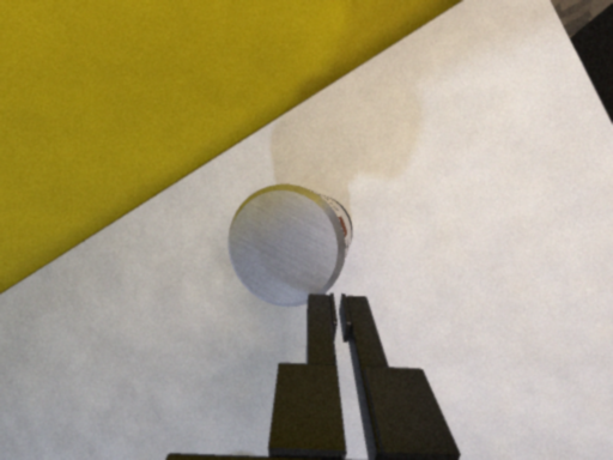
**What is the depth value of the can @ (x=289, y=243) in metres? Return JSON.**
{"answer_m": 0.129}

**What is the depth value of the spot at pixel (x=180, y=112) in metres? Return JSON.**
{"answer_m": 0.181}

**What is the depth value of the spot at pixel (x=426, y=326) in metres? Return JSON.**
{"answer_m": 0.219}

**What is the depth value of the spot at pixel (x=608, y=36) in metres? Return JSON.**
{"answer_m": 0.389}

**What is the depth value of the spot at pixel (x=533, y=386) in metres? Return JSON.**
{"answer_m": 0.202}

